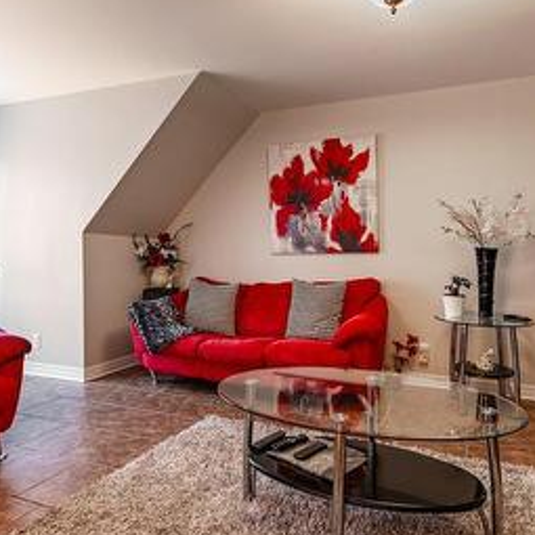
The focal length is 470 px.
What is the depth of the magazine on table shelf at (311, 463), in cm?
179.8
